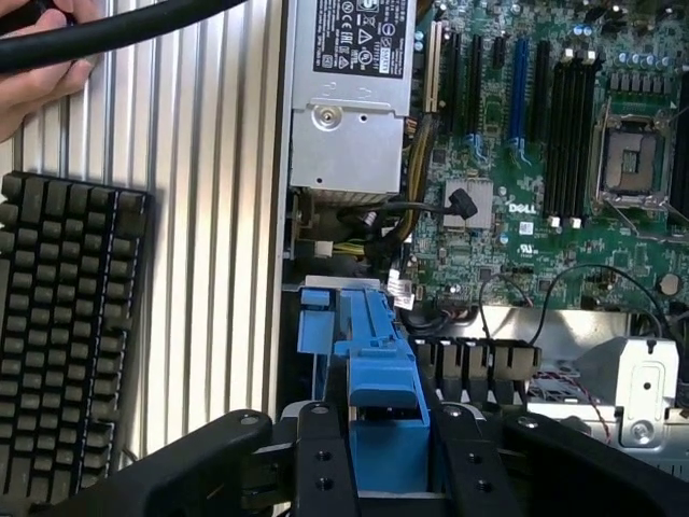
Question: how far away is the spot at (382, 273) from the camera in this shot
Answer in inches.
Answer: It's 13.6 in away.

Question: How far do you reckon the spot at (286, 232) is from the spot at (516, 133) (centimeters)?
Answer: Estimated: 24.7 cm.

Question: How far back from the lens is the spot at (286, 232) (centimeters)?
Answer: Looks like 26.3 cm.

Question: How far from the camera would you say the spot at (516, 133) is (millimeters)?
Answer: It's roughly 382 mm from the lens.

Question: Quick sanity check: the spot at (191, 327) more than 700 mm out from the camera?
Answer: No.

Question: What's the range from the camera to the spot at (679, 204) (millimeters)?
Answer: 399 mm or so.

